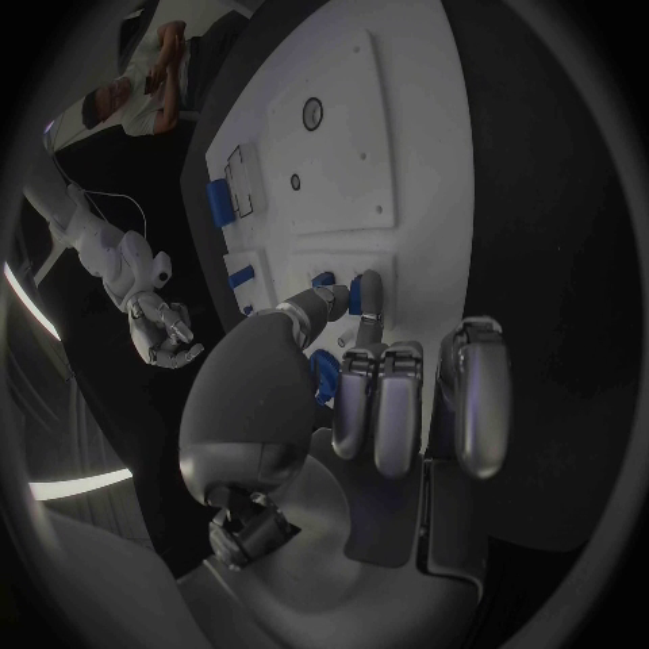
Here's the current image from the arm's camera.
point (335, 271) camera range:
16.2 centimeters
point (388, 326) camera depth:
14.6 centimeters
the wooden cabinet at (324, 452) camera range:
not found
